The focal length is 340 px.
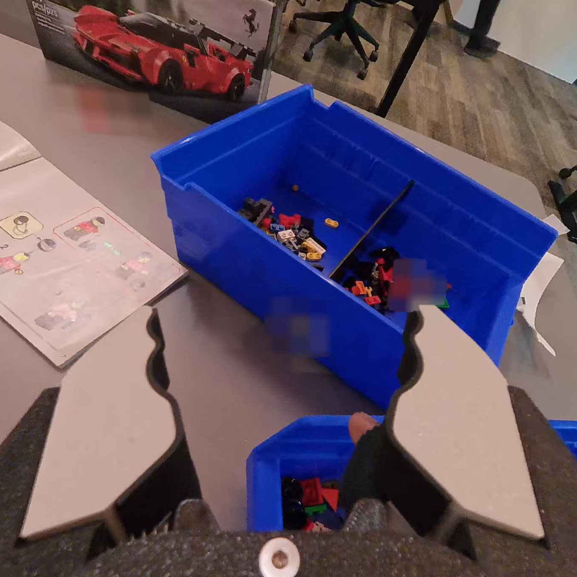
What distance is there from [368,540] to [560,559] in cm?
3.0

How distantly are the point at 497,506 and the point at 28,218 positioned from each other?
370 mm

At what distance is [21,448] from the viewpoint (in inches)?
2.63

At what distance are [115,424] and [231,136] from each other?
0.907ft

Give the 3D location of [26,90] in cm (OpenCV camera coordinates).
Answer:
(-28.9, -21.4, 40.1)

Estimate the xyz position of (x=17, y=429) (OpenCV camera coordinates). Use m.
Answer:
(-0.059, 0.031, 0.071)

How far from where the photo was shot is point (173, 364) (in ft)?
0.850

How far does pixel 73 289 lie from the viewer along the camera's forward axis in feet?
0.890

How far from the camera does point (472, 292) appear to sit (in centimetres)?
37.9

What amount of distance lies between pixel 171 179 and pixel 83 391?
7.64 inches

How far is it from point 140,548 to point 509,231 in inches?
15.08

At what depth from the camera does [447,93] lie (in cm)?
278.6

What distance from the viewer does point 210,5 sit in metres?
0.366

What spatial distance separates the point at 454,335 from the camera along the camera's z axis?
10.2 centimetres

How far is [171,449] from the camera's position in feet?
0.219

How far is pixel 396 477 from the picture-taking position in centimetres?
6.6

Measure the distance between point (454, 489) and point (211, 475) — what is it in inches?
7.96

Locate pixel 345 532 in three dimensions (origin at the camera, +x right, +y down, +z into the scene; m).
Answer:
(0.009, 0.038, 0.049)
